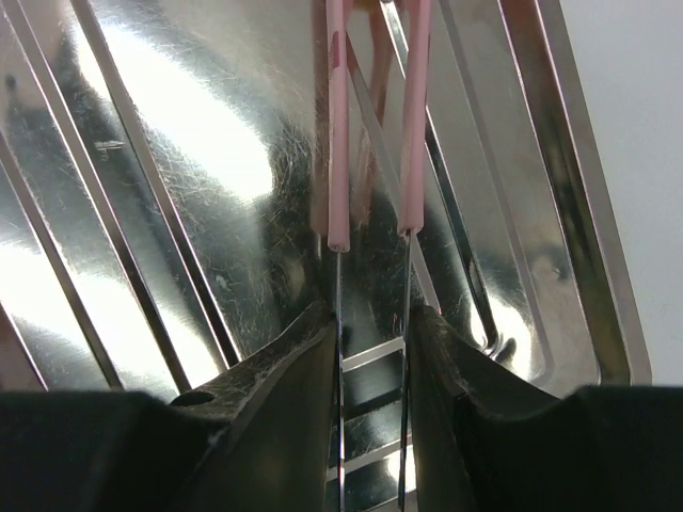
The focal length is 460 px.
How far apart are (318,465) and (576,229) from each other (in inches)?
6.19

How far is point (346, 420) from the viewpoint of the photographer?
0.200 meters

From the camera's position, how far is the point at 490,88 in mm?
188

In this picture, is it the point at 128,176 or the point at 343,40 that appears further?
the point at 128,176

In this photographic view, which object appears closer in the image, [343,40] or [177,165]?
[343,40]

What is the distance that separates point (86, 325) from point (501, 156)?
0.178 meters

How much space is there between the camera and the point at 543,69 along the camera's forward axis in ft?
0.607

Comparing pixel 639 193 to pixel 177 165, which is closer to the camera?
pixel 177 165

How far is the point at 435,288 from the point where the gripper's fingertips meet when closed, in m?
0.057

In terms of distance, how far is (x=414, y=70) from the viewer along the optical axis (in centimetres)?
14.3

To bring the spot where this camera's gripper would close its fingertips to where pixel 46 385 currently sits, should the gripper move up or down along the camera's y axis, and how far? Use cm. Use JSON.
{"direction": "down", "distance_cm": 3.1}

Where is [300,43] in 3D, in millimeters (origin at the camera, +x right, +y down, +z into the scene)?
(-15, -82, 179)

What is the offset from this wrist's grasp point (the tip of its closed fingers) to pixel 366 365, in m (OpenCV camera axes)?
(0.001, 0.029, 0.048)

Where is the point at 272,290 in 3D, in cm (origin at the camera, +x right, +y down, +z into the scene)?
(-2.7, 1.4, 18.9)

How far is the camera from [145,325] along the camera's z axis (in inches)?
7.30

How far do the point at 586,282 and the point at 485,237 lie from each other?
53mm

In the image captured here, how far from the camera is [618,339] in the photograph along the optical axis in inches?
7.94

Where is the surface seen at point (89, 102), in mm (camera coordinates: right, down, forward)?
(-90, -55, 174)

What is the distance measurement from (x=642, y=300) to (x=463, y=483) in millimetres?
199

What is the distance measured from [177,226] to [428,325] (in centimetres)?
11.1

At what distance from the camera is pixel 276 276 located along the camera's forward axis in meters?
0.189

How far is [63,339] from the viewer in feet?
0.600

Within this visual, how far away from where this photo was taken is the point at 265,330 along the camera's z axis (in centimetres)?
19.1

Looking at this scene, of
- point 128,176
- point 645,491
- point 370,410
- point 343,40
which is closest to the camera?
point 645,491

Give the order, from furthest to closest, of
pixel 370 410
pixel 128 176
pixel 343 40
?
1. pixel 370 410
2. pixel 128 176
3. pixel 343 40

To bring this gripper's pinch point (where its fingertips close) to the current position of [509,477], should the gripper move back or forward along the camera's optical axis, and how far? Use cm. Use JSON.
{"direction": "back", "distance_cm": 10.3}

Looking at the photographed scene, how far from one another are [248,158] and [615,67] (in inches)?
6.47
